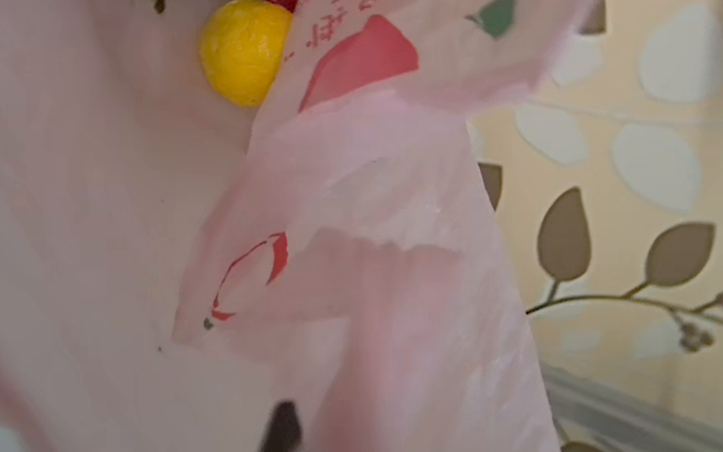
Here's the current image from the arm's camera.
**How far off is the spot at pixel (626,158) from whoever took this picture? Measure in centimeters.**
approx. 55.4 centimeters

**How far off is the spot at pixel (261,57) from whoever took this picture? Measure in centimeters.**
approx. 25.5 centimeters

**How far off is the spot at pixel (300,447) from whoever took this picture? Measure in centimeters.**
approx. 8.8 centimeters

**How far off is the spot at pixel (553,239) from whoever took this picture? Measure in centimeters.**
approx. 64.0 centimeters

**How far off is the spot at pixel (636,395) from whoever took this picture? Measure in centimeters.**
approx. 67.7 centimeters

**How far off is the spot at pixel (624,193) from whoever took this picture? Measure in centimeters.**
approx. 57.2 centimeters

